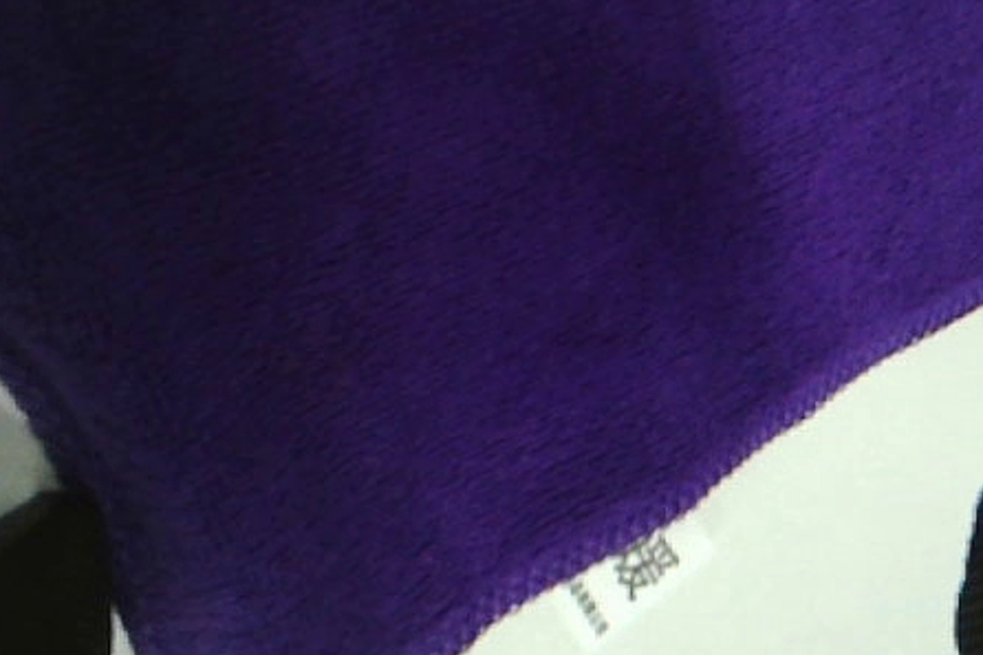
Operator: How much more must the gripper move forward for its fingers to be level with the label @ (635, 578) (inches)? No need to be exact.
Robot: ~1 inch
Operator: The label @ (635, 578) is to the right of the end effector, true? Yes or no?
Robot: yes
